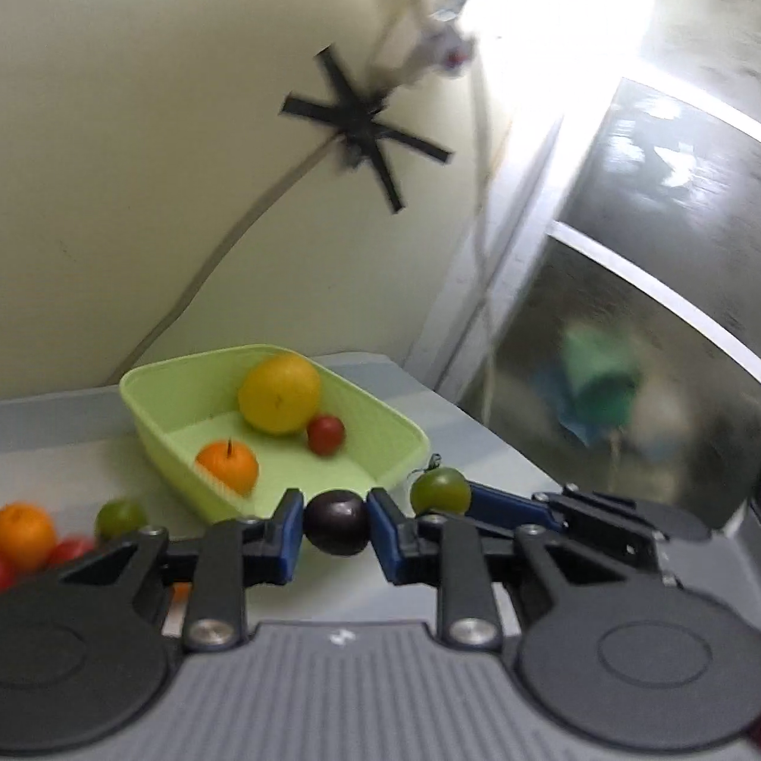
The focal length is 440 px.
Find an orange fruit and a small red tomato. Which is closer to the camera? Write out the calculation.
Orange fruit: at (228, 467), depth ≈ 24.7 cm
Small red tomato: at (325, 433), depth ≈ 33.0 cm
Depths: 24.7 < 33.0
Closer to the camera: orange fruit
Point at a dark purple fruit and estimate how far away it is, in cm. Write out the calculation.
Location: (337, 522)
Edges: (336, 489), (336, 556)
Span in the image = 556 − 489 = 67 px
Actual span ≈ 2.2 cm
Distance from the camera = focal length × actual span ÷ span in the image = 440 × 2.2 ÷ 67 = 14.4 cm
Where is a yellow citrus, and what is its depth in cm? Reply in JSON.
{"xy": [278, 392], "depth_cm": 30.8}
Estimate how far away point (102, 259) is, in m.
0.27
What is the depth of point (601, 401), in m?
0.51
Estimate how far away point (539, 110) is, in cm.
44.2
